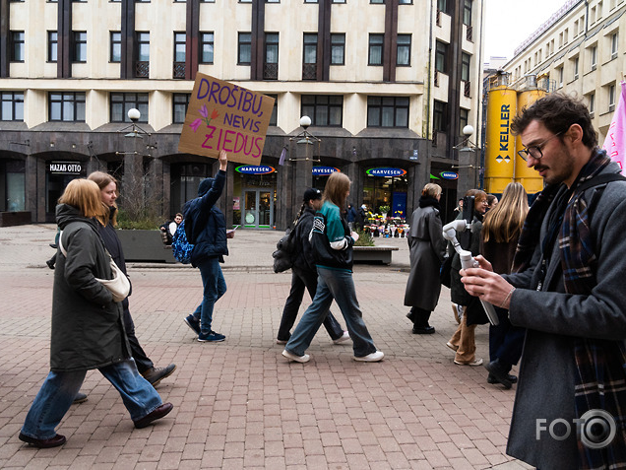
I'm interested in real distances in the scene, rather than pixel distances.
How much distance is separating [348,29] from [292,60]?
3766 mm

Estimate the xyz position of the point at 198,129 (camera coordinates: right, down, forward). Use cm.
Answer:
(-138, -127, 635)

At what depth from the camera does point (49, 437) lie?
11.8ft

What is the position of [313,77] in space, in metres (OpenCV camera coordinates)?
(0.04, -9.40, 31.26)

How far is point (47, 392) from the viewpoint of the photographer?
3569mm

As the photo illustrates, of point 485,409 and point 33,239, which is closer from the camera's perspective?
point 485,409

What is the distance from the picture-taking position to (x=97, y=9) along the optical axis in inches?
1243

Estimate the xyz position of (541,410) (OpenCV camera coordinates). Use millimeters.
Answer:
(820, 628, 1858)

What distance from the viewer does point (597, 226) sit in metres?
1.73

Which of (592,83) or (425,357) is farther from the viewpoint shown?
(592,83)

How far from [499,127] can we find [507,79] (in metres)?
3.13

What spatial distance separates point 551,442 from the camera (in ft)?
6.03

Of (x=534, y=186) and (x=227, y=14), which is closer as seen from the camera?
(x=534, y=186)

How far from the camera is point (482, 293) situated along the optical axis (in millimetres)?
1918

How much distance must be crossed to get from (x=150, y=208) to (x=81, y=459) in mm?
13785

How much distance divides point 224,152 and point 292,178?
25.3 metres

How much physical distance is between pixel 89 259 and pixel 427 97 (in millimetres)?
29884

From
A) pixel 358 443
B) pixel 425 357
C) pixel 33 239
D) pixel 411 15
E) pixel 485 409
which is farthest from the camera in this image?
pixel 411 15

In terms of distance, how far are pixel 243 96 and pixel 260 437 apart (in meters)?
4.56

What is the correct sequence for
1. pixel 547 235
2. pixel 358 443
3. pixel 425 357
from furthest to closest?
pixel 425 357 → pixel 358 443 → pixel 547 235

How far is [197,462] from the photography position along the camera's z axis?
3.43m

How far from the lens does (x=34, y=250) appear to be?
59.1ft

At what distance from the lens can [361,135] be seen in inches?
1219
